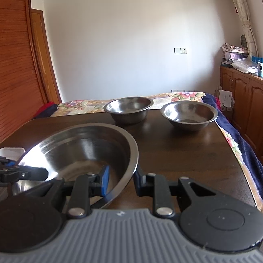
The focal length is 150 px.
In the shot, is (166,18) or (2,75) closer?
(2,75)

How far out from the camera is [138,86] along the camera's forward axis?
212.6 cm

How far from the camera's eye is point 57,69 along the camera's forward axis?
6.986 feet

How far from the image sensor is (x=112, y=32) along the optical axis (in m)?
1.764

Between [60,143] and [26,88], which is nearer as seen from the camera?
[60,143]

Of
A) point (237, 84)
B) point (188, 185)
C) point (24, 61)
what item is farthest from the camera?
point (237, 84)

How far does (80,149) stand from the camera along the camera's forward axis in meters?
0.203

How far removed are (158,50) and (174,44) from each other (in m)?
0.255

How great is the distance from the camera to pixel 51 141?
0.629 ft

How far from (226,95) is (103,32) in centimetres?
189.1

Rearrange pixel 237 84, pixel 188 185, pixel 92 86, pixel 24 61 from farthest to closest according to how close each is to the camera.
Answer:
1. pixel 92 86
2. pixel 237 84
3. pixel 24 61
4. pixel 188 185

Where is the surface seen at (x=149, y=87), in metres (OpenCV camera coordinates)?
(0.268, -0.633, 2.114)

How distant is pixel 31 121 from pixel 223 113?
1.931m

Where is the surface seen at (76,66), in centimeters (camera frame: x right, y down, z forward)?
(-84.3, -102.5, 208.2)

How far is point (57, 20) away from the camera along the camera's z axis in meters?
1.686

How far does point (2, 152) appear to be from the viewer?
0.901 ft

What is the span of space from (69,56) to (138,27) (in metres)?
1.148

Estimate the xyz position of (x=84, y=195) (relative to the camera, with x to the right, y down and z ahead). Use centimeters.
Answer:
(-2.4, 3.3, 6.9)

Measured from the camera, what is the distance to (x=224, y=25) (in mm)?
1417

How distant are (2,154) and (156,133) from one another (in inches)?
15.41

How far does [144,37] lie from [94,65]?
84.0 centimetres

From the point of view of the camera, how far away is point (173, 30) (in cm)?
164.7

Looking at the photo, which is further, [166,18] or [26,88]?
[166,18]
